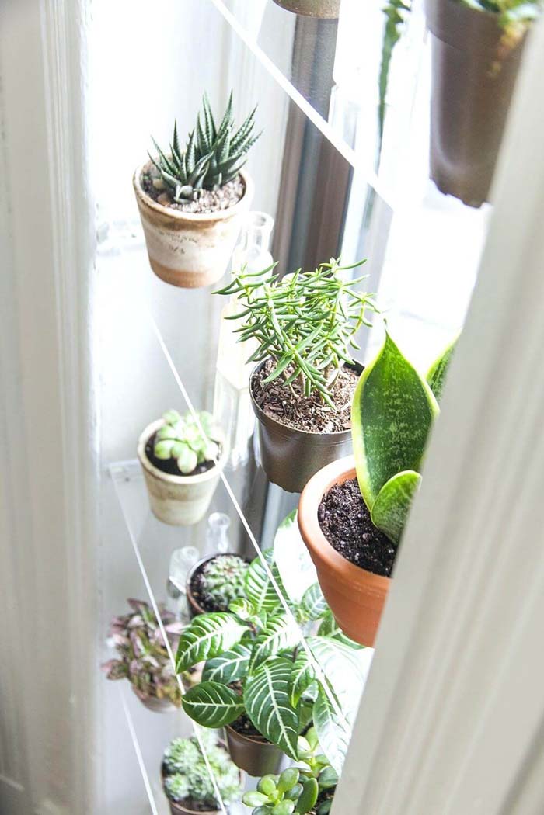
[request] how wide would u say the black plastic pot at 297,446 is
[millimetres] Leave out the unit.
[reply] 127
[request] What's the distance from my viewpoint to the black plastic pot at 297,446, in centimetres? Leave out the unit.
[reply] 118.1
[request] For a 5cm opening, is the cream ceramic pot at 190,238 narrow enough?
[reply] No
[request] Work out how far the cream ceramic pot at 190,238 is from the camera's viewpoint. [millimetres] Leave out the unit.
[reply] 1320
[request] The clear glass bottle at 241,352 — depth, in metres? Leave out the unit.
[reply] 1.424
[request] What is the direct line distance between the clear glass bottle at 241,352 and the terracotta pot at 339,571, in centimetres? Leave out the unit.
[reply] 46.3
